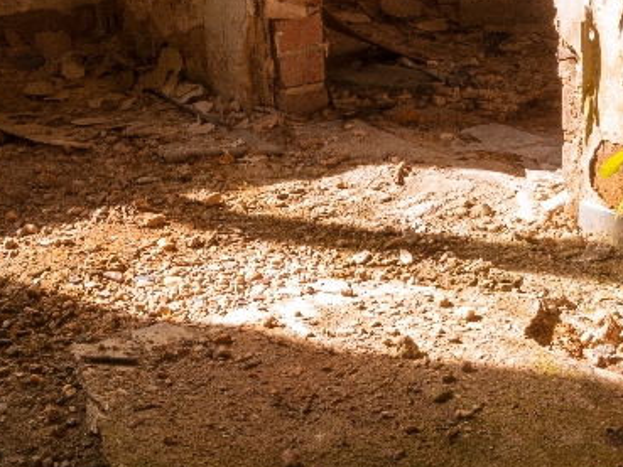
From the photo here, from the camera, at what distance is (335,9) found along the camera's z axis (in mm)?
5331

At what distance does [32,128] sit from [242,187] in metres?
1.03

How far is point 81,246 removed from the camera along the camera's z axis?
10.2ft

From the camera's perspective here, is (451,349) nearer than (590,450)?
No

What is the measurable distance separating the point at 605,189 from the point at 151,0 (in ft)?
7.45

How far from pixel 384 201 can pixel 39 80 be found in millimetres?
1917

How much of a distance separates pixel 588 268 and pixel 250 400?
38.8 inches

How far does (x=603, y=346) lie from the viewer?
242 centimetres

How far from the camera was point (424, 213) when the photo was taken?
3192mm

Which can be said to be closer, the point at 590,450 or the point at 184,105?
the point at 590,450

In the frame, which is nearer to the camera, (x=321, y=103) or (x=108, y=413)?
(x=108, y=413)

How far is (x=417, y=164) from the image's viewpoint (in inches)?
141

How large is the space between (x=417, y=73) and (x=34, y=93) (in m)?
1.50

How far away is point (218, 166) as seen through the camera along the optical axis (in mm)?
3706

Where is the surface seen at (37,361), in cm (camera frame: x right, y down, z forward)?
(-57, 27, 249)

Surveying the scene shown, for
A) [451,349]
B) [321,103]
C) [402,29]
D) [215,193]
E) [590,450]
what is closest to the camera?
[590,450]

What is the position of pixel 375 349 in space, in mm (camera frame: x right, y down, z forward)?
(132, 238, 2411)

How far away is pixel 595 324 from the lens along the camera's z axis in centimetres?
251

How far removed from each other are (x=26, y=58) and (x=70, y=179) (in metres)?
1.26

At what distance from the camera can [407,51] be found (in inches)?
192

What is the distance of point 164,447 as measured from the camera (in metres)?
2.08

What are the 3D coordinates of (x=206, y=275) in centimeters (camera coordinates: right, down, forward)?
(-25, 10, 288)

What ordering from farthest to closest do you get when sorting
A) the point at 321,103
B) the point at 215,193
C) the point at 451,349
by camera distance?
the point at 321,103
the point at 215,193
the point at 451,349
